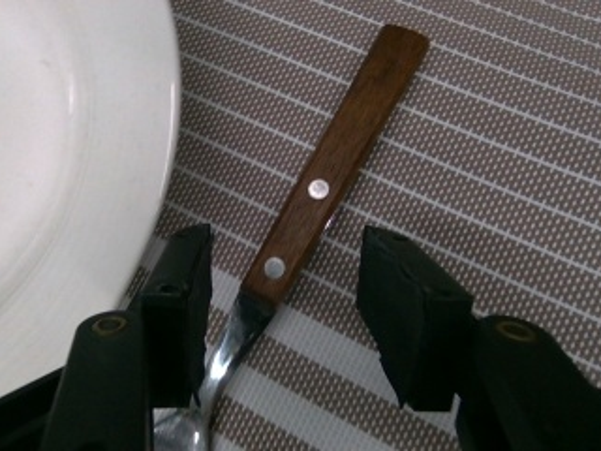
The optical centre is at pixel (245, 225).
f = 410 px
Tell me the coordinates of the brown wooden handle in the camera's frame of reference, where the axes are x right, y down, z forward, in meters.
Answer: 0.048, -0.054, 0.132
